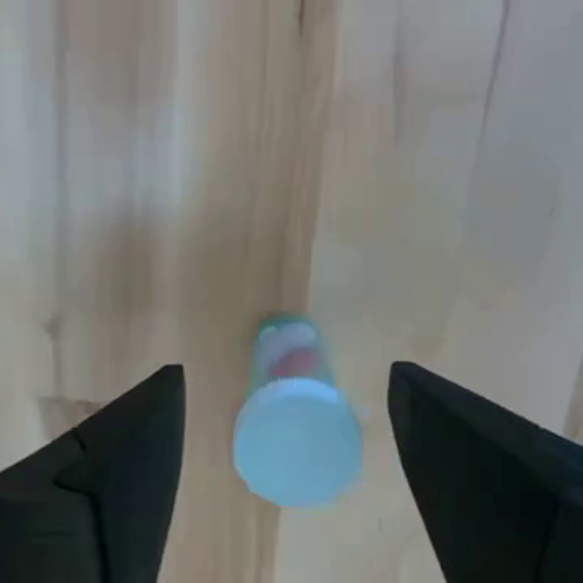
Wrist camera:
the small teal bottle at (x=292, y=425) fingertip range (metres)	0.009
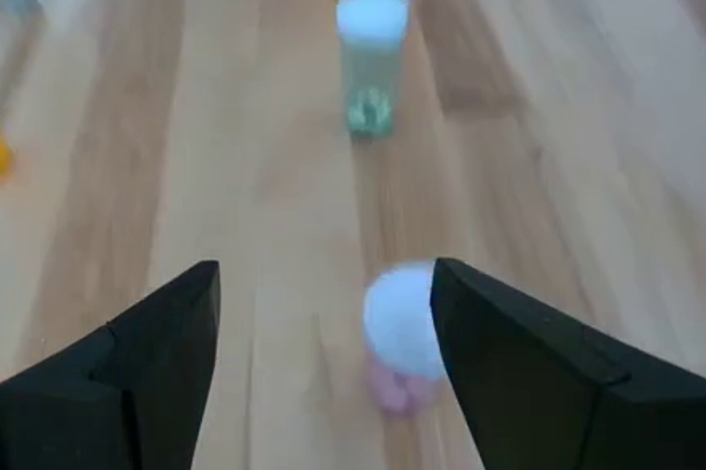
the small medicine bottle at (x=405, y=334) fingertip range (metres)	0.030
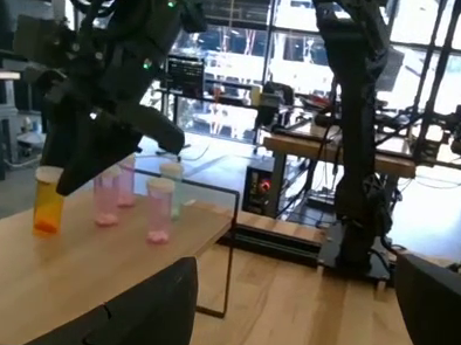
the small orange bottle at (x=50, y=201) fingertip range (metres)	0.305
